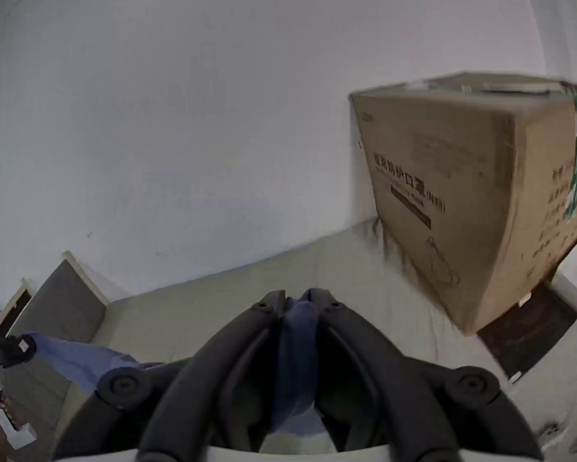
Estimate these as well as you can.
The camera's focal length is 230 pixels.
Guess how far the surface at <449, 191> is from the lens. Answer in cm. Just the number. Answer: 34.5
Of the surface at <454, 247> and the surface at <232, 227>, which lies nearer to the camera? Answer: surface at <454, 247>
Does the surface at <186, 266> or the surface at <166, 93> sit farther from the camera? Answer: surface at <186, 266>
Tell me how far into the scene the surface at <456, 29> sits, measured from the camera. Answer in cm. Just the number. Answer: 49.0
